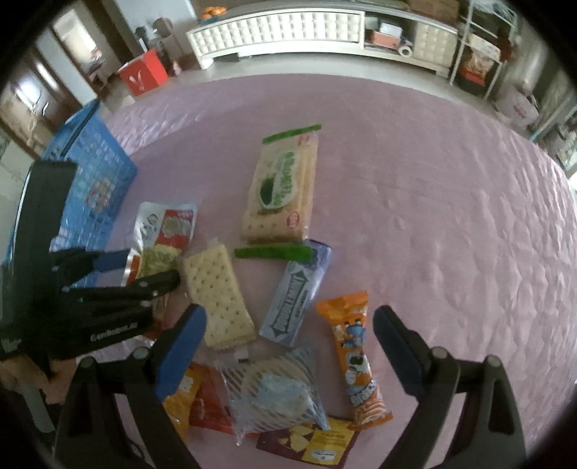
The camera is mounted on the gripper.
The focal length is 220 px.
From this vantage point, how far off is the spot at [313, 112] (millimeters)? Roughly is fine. ~201 mm.
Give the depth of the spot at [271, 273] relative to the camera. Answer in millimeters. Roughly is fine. ~160 mm.
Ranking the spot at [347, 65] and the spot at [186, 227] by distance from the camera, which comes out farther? The spot at [347, 65].
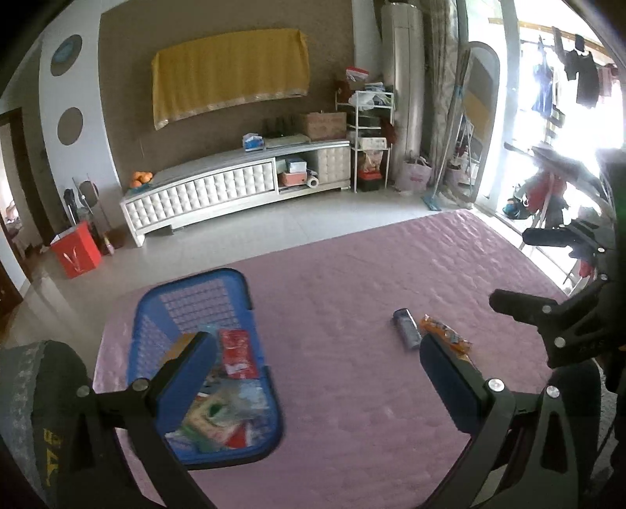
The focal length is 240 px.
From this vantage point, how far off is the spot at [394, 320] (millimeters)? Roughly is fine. ~411 mm.
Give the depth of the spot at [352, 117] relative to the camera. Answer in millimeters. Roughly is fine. ~1528 mm.
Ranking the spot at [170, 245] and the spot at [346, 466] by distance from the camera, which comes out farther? The spot at [170, 245].
